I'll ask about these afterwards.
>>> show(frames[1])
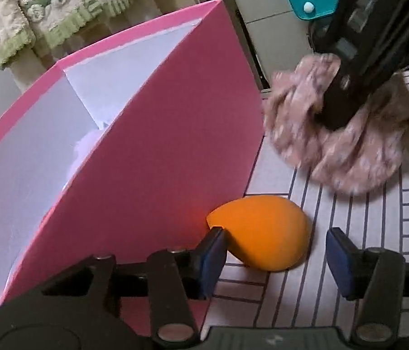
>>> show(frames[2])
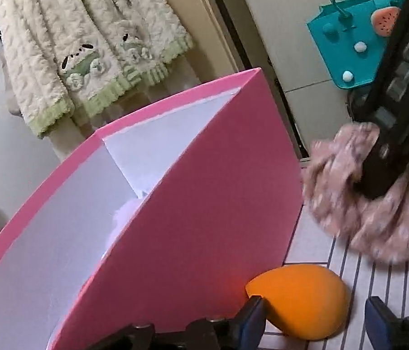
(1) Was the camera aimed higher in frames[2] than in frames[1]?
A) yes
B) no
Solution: A)
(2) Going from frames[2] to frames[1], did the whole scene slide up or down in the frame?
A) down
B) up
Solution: B)
